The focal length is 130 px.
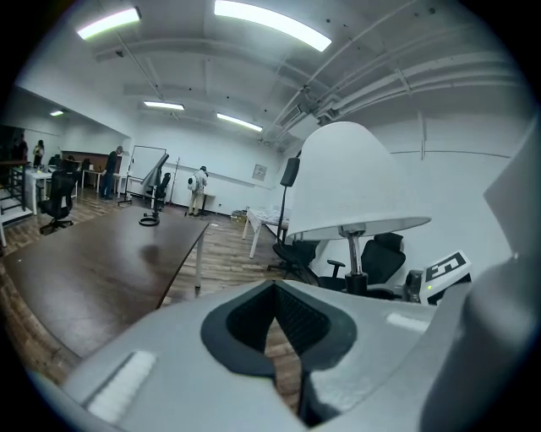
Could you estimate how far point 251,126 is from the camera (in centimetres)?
277.7

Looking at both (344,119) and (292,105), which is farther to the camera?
(292,105)

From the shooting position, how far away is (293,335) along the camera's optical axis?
0.07 metres

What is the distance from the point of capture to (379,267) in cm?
100.3

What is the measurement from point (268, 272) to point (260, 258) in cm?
42.5

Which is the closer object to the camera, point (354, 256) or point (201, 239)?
point (354, 256)

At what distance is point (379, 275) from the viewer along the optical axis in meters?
0.97

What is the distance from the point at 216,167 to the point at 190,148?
3.481 feet

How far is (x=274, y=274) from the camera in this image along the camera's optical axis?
184.7 centimetres

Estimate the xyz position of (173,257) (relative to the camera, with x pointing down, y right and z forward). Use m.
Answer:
(0.182, -0.441, 0.478)

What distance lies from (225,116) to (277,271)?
11.424ft

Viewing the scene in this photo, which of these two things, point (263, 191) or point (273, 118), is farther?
point (263, 191)

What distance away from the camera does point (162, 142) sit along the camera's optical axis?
2.92 m

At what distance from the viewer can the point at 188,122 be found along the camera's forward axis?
3048 mm

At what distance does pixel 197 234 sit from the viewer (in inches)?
31.61

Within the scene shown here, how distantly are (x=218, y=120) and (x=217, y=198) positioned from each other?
254.9 centimetres

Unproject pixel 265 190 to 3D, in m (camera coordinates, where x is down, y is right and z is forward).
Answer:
(-1.008, -0.219, 4.648)
